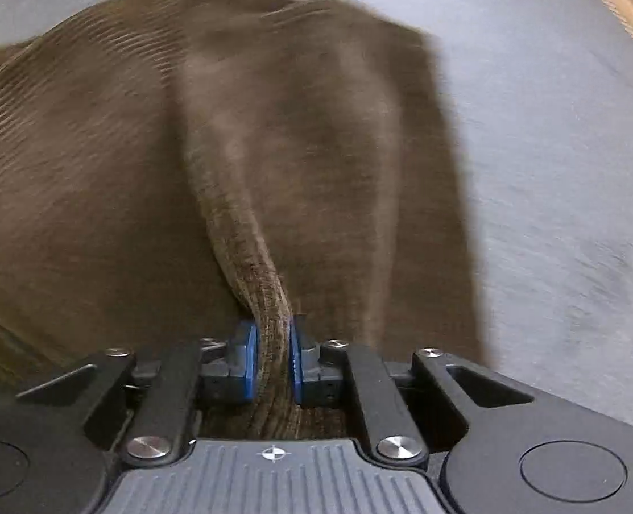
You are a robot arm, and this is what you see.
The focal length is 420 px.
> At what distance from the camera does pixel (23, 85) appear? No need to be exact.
20 cm
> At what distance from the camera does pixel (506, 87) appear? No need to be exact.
38 cm
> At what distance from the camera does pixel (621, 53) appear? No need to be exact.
60 cm
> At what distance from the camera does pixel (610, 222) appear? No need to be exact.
33 cm
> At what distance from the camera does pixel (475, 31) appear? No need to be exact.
43 cm
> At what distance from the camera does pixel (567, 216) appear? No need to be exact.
32 cm
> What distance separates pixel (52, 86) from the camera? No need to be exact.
20 cm
